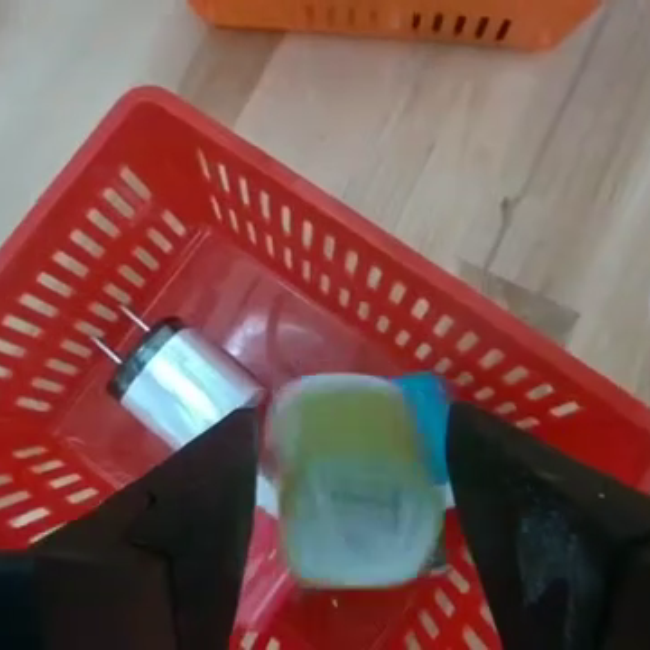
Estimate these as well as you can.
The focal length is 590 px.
- Which side of the image, left or right, is nearer to the red basket at (13, 343)?
(A) right
(B) left
- (B) left
- If the robot grabbed at the view's centre and missed the little silver clip at (179, 383), which way should the next attempt move, left or right?
(A) left
(B) right
- (A) left
- Which side border of the image, right or left, has more space between it and the little silver clip at (179, 383)?
(A) right
(B) left
- (A) right
- To centre the red basket at (13, 343), which direction would be productive to pan, right or left?
(A) left
(B) right
- (A) left
